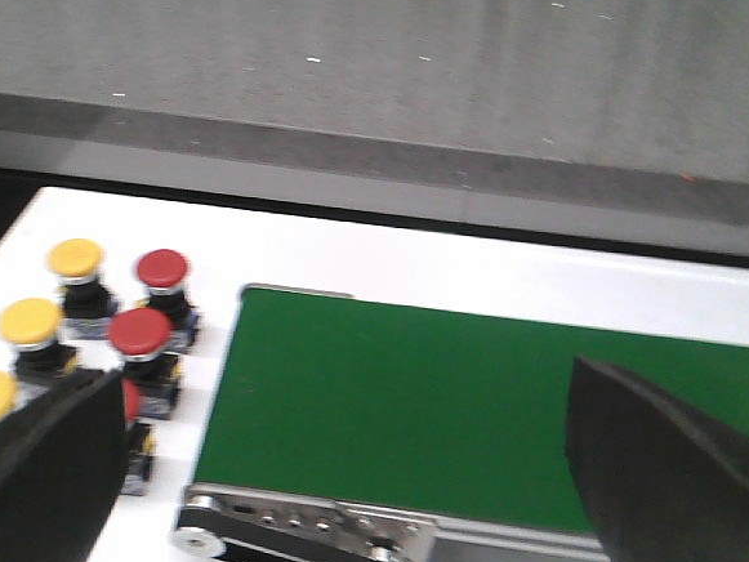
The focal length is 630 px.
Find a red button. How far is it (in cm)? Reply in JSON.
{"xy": [163, 267], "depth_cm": 43.8}
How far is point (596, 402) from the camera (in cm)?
9.5
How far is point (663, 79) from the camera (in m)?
0.700
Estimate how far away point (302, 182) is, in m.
0.605
